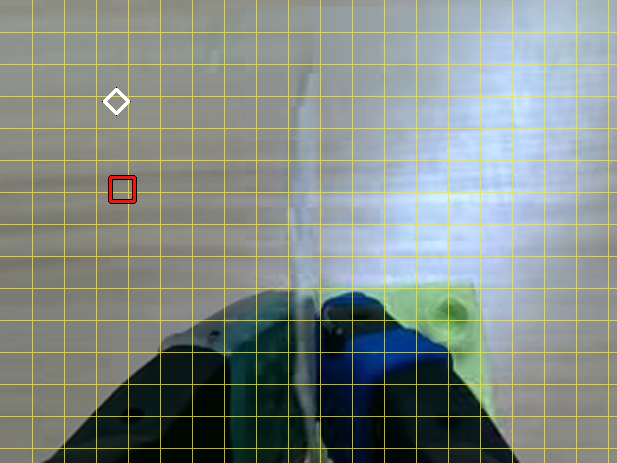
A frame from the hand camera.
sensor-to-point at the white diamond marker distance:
26 cm
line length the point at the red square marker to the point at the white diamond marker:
3 cm
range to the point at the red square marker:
25 cm
